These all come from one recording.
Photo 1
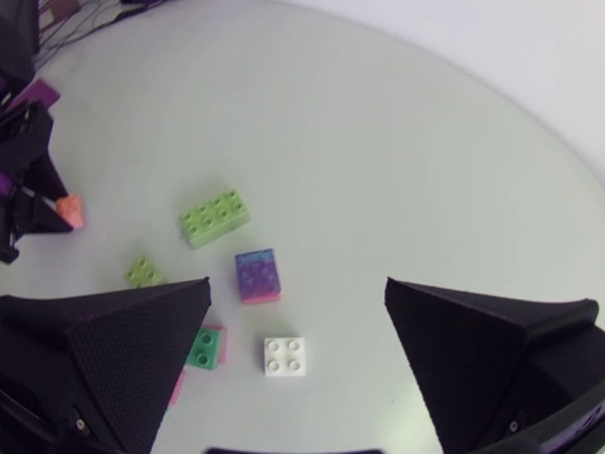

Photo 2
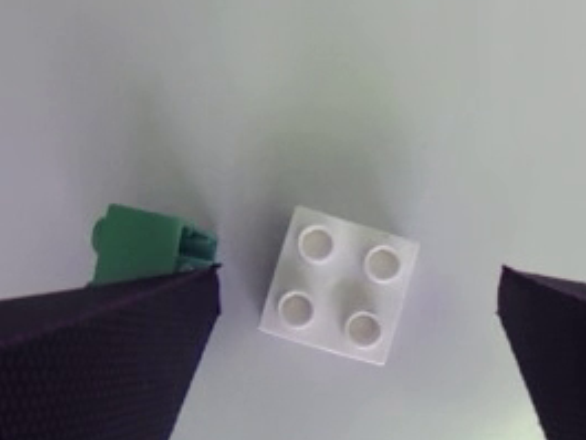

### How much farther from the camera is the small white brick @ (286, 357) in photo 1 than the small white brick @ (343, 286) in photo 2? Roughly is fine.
0.09m

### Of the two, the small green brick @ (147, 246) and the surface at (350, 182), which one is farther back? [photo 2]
The surface at (350, 182)

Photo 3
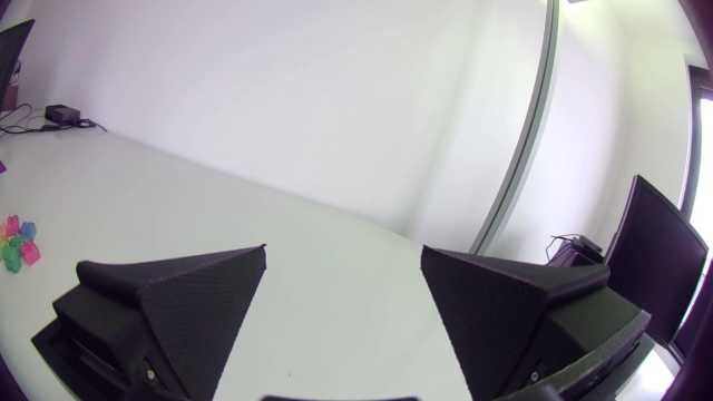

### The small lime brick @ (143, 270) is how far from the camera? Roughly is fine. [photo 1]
0.23m

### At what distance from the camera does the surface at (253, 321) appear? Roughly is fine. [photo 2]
0.14m

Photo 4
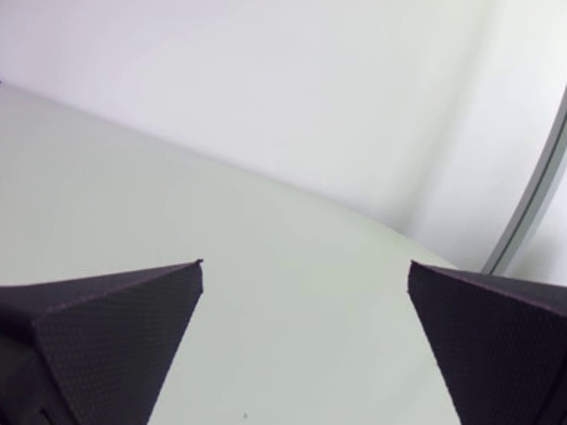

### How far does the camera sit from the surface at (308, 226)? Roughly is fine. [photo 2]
0.12m

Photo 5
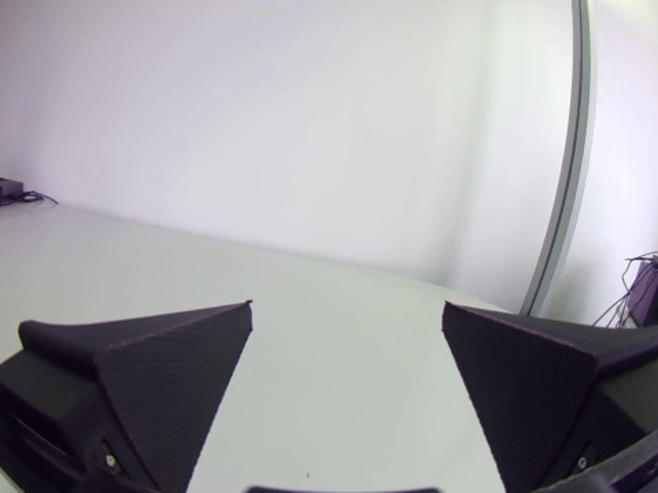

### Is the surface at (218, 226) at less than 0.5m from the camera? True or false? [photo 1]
True

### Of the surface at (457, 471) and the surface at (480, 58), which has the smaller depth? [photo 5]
The surface at (457, 471)

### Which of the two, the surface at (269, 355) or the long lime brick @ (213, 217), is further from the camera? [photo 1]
The long lime brick @ (213, 217)

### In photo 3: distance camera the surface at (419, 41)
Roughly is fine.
0.70m

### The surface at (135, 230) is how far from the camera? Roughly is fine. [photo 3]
0.34m

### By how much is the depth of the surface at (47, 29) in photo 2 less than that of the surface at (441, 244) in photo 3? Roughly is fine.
0.77m

